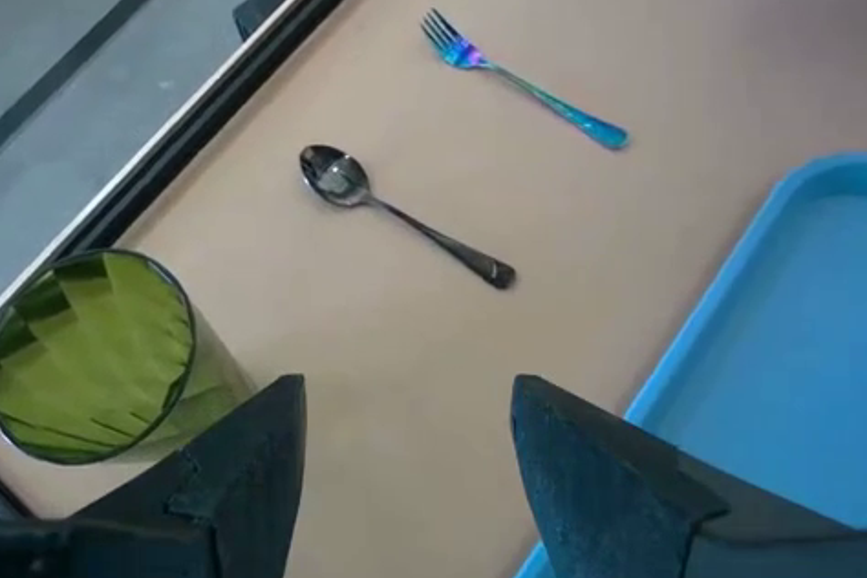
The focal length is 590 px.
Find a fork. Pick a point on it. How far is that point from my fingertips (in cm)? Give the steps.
Where the fingertips would meet: pixel (411, 400), depth ≈ 11.0 cm
Fork: pixel (454, 46), depth ≈ 46.3 cm
Forward = object depth − fingertip depth = 46.3 − 11.0 = 35.3 cm
Right of the fingertips ≈ 6.7 cm
Down from the fingertips ≈ -21.5 cm
Total distance = √(forward² + right² + down²) = √(35.3² + 6.7² + (-21.5)²) = 41.9 cm
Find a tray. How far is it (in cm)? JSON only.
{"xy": [787, 390], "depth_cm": 34.9}
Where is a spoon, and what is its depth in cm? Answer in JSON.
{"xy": [333, 171], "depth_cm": 41.9}
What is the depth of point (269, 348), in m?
0.41
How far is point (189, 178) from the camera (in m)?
0.46
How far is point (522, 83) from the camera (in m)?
0.45
